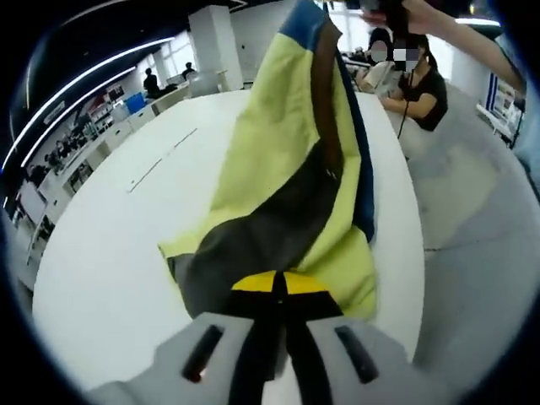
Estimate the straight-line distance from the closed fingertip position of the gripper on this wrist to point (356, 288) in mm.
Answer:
81

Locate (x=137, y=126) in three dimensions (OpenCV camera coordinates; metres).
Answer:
(-1.774, -0.899, 1.597)

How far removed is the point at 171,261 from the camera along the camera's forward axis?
16.3 cm

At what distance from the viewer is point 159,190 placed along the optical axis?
0.994 feet

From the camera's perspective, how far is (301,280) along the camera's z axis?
9.9cm

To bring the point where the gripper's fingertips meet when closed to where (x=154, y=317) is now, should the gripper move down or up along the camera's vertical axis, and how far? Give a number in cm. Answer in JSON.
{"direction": "down", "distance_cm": 9.6}

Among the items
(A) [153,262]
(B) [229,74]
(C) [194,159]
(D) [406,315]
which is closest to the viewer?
(D) [406,315]

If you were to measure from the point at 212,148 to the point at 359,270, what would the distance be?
0.372m

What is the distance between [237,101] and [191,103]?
40.1cm

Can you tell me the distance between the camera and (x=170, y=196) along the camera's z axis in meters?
0.286

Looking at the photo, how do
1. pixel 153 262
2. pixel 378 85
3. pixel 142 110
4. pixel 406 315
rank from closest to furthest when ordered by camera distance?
pixel 406 315 < pixel 153 262 < pixel 378 85 < pixel 142 110

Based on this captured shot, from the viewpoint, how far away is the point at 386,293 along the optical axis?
143 mm

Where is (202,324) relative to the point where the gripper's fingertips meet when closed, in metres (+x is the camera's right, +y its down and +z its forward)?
(-0.028, 0.000, -0.071)

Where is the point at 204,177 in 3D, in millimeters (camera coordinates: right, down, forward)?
(-135, -37, 308)

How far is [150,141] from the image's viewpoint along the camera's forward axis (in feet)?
1.726

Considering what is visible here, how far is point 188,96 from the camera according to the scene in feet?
7.369

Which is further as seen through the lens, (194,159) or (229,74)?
(229,74)

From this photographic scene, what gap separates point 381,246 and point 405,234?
4.2 cm

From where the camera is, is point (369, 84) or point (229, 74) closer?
point (369, 84)

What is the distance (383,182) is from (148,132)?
3.009 ft

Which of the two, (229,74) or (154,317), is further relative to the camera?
(229,74)

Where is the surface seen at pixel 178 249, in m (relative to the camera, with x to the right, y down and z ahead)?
(-0.116, 0.060, 0.179)

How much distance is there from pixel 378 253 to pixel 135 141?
940mm

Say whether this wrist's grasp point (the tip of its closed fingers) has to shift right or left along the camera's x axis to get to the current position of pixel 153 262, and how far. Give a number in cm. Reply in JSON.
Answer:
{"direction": "left", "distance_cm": 17.5}

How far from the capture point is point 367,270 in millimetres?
142

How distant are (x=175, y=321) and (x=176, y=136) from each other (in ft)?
1.740

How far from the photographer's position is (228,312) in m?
0.065
